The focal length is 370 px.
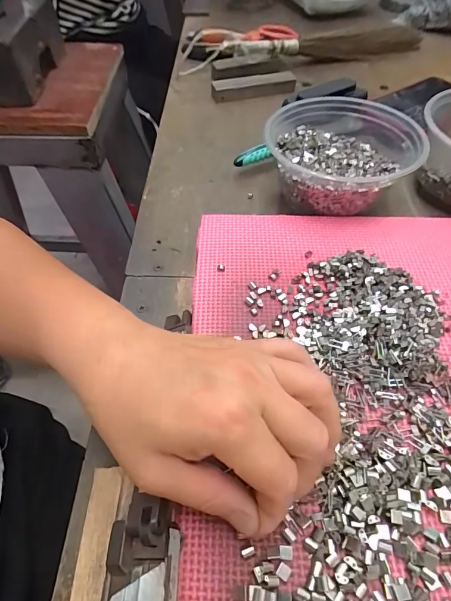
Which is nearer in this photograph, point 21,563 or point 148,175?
point 21,563

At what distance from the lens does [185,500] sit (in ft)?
0.505

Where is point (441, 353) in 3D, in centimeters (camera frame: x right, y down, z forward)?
(14.5, 3.7, 24.9)

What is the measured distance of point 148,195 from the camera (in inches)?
14.97

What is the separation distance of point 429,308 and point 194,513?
0.699ft

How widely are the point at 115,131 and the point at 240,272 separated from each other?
1.990 feet

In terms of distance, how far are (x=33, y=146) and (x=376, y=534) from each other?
2.093 feet

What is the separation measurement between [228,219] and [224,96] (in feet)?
0.839

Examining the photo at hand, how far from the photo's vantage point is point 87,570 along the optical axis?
0.176 metres

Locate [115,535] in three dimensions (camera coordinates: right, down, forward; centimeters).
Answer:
(-5.6, 11.9, 17.1)

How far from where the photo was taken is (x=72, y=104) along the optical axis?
579 mm

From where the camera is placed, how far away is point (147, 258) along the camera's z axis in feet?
1.078

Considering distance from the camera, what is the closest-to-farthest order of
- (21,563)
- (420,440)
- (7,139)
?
1. (420,440)
2. (21,563)
3. (7,139)

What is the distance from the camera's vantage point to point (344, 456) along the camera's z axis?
201 millimetres

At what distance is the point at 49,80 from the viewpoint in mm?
630

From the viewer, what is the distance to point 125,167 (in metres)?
0.810

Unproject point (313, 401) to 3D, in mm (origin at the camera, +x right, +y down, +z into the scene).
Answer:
(42, 49, 170)

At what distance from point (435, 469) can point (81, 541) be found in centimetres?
19.8

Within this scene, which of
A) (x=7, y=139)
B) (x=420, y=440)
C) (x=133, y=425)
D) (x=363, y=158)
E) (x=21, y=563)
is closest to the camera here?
(x=133, y=425)

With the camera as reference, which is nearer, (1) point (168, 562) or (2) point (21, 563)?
(1) point (168, 562)

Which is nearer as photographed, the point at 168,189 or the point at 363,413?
the point at 363,413

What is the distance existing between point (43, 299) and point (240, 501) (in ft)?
0.504

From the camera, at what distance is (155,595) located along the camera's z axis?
5.99 inches
